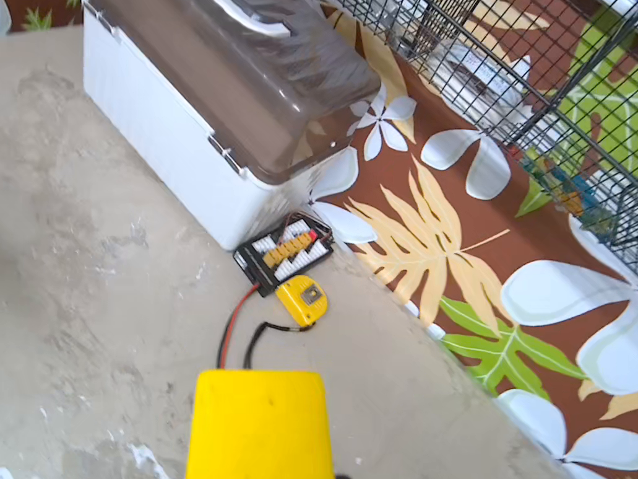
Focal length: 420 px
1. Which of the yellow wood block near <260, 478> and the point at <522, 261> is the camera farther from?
It would be the point at <522, 261>.
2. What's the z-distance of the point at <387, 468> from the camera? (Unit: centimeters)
The point at <387, 468> sits about 46.9 centimeters away.
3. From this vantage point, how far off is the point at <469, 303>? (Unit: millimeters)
621 millimeters from the camera.
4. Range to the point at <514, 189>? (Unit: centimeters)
Roughly 53.8 centimeters.
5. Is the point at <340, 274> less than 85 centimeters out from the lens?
Yes
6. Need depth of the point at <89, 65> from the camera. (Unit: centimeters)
Close to 51.5 centimeters.
